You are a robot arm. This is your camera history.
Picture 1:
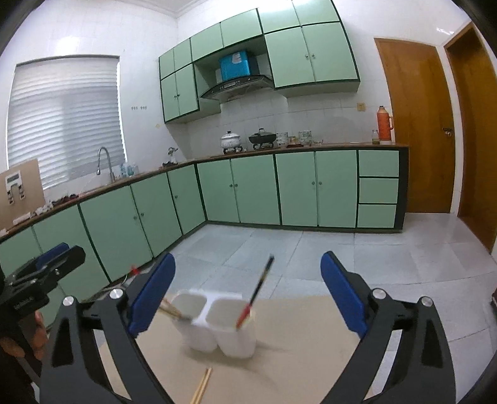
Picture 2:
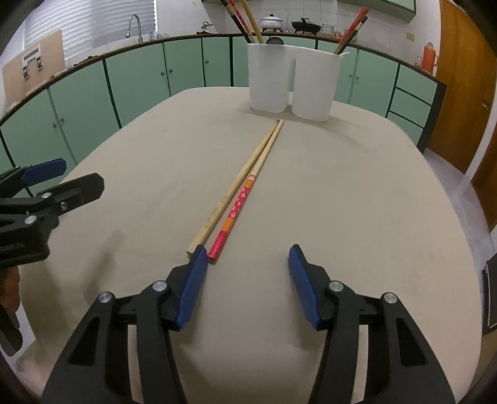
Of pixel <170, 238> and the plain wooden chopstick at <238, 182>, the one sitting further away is the plain wooden chopstick at <238, 182>.
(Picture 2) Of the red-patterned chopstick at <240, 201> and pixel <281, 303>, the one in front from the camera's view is pixel <281, 303>.
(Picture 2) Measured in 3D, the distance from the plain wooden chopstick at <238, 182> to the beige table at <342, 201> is 0.10 meters.
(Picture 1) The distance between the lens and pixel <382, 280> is 0.93 meters.
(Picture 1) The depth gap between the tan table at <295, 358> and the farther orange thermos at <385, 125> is 1.01 meters.
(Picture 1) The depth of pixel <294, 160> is 1.61 meters.
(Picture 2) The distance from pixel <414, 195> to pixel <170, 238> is 0.26 meters.
